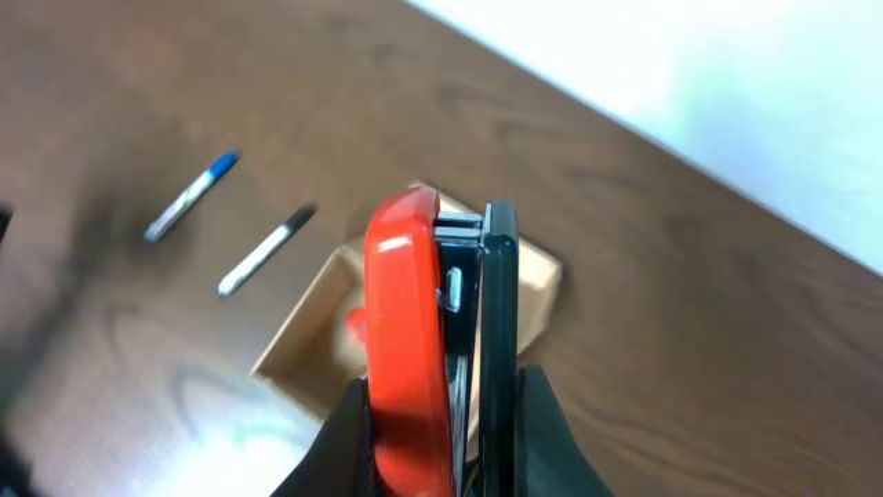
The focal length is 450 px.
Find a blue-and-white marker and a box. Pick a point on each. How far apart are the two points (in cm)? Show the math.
Blue-and-white marker: pixel (185, 200), depth ≈ 54.4 cm
Box: pixel (311, 363), depth ≈ 48.6 cm
Difference in the image plane ≈ 25.0 cm
Depth difference = 54.4 - 48.6 = 5.8 cm
Distance = √(difference in the image plane² + depth difference²) = √(25.0² + 5.8²) = 25.7 cm
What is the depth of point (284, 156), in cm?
56.6
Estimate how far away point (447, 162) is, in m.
0.564
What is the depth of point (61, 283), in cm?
51.5
